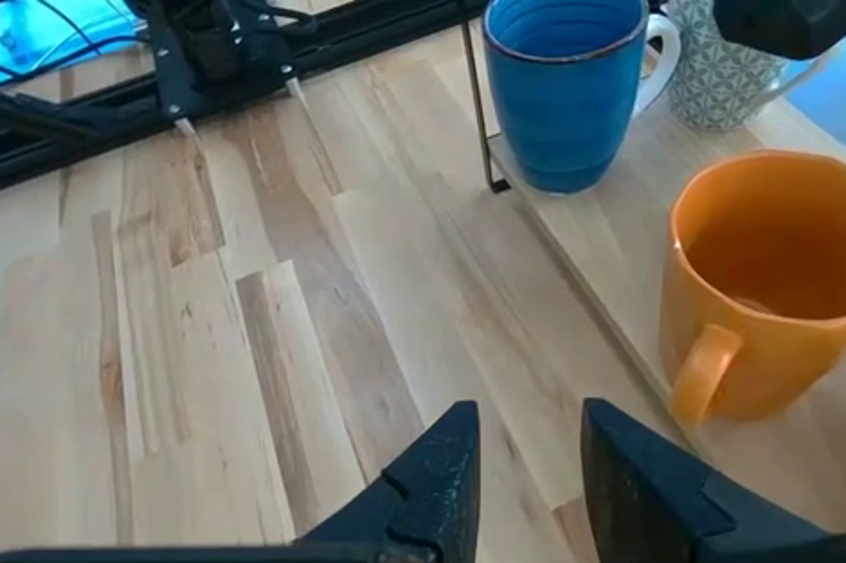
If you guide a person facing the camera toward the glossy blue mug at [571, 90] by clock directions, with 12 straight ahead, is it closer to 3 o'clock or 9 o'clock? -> 9 o'clock
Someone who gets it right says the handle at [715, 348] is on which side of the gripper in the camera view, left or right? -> right
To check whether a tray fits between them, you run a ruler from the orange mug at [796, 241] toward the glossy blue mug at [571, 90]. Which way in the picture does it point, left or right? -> left
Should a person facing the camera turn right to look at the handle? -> no
